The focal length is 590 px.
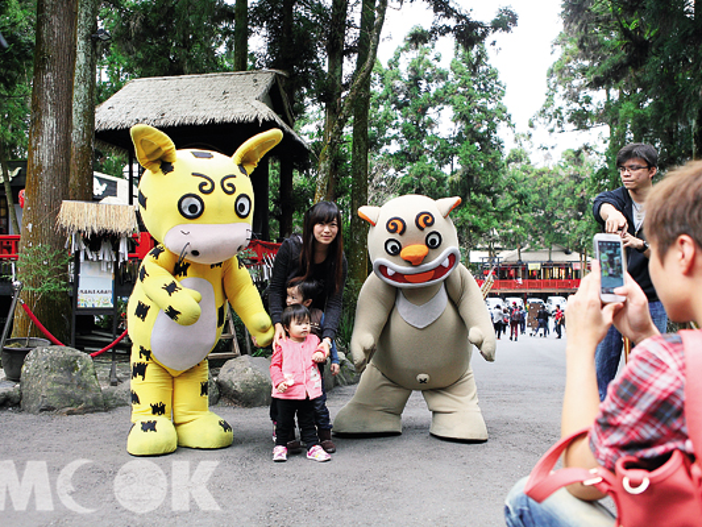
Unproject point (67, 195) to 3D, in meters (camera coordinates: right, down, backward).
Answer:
(-3.51, -0.84, -7.36)

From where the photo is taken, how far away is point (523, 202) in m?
27.4

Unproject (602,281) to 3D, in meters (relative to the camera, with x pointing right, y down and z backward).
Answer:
(0.68, 0.05, -1.57)

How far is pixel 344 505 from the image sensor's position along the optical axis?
2.88m

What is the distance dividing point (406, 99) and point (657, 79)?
1679 centimetres

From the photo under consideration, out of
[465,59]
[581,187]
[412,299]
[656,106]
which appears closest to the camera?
[412,299]

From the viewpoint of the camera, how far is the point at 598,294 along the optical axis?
1489 millimetres

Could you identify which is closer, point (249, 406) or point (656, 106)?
point (249, 406)

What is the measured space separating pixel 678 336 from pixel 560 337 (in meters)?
19.9

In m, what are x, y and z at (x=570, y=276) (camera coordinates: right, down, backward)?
(15.01, 0.85, -39.62)

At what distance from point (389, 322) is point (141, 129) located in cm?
213

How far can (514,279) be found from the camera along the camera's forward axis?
131 feet

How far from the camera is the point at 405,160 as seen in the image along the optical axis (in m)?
26.2

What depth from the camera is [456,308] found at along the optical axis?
4325 millimetres

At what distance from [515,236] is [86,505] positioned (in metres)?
32.1

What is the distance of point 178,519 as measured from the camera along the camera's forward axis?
2721 mm

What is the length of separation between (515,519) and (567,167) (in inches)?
1535

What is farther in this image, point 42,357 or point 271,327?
point 42,357

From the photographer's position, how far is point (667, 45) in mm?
10056

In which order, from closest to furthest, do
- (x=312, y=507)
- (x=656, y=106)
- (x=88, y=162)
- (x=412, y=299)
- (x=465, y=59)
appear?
(x=312, y=507)
(x=412, y=299)
(x=88, y=162)
(x=656, y=106)
(x=465, y=59)

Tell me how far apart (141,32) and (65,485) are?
12.3 metres

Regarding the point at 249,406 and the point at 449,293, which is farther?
the point at 249,406

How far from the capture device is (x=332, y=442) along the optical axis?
4067mm
